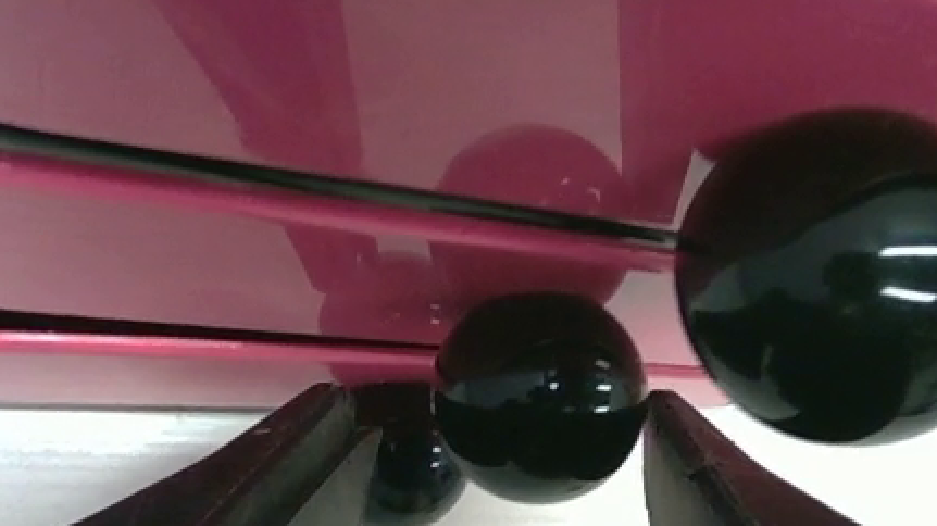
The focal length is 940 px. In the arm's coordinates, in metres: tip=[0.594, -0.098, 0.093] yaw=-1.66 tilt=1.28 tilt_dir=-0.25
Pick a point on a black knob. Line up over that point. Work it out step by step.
Black knob: pixel (851, 270)
Going straight down, the gripper lands at: (497, 405)
Gap right in the picture ≈ -0.007 m, after correcting for the viewing angle (in raw pixels, the point is right of the landing spot)
Gap up in the picture ≈ -0.007 m, after correcting for the viewing angle (in raw pixels, the point is above the landing spot)
Picture right, in the arm's axes = (cos(yaw), sin(yaw)) = (cos(-1.66), sin(-1.66)) = (-0.089, -0.996)
Picture up, in the arm's axes = (-sin(yaw), cos(yaw)) = (0.996, -0.089)
Move = gap right · picture right + gap up · picture up = -0.007 · (-0.089, -0.996) + (-0.007) · (0.996, -0.089) = (-0.006, 0.008) m
Target = tip + move = (0.594, -0.098) + (-0.006, 0.008) = (0.588, -0.090) m
Distance to move = √((-0.006)² + 0.008²) = 0.010 m
Lined up already (within 0.02 m)? 0.010 < 0.02, so yes
